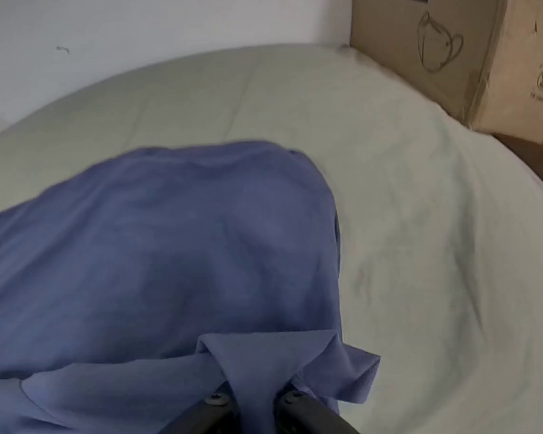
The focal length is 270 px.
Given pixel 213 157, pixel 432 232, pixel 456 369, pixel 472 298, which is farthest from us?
pixel 213 157

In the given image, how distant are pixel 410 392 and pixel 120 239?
0.24 meters

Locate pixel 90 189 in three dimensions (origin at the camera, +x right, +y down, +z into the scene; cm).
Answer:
(-18.2, -3.5, 23.6)

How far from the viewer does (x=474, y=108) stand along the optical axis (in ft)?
1.16

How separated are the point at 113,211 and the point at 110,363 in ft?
0.44

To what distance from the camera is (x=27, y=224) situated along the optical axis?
0.719 feet

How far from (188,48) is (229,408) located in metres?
0.94

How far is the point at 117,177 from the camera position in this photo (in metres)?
0.24

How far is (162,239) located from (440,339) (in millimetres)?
215

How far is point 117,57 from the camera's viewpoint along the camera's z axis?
696mm

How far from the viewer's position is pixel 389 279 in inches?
7.05

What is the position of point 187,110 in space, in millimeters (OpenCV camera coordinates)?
(-128, -170, 392)

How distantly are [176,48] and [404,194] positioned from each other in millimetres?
827

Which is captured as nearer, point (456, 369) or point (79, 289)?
point (456, 369)

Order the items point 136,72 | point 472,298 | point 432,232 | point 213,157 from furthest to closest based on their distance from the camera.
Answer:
point 136,72 > point 213,157 > point 432,232 > point 472,298

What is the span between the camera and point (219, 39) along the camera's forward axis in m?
0.74

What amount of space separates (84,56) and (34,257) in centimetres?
83.7

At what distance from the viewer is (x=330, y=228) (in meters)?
0.19

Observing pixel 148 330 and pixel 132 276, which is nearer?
pixel 148 330

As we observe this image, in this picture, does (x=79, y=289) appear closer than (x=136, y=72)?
Yes

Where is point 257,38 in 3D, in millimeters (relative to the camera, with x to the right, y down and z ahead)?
(-36, -578, 758)

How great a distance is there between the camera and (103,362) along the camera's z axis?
0.14m

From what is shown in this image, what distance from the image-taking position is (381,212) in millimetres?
225
